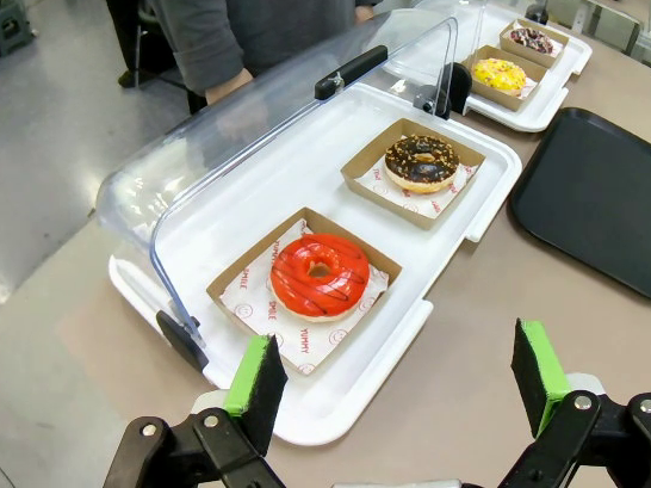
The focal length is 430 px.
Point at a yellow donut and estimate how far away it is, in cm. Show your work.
Position in the image: (500, 75)
Endpoints: (474, 64), (525, 83)
Size in pixels = sqrt((525 - 474)^2 + (83 - 64)^2) = 54 px
Physical size: about 9.4 cm
Depth = focal length * physical size / size in pixels = 430 * 9.4 / 54 = 74.9 cm
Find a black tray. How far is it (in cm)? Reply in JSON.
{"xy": [602, 197], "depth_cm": 56.2}
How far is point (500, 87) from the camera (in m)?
0.685
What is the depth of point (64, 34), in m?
2.662
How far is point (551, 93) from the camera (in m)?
0.716
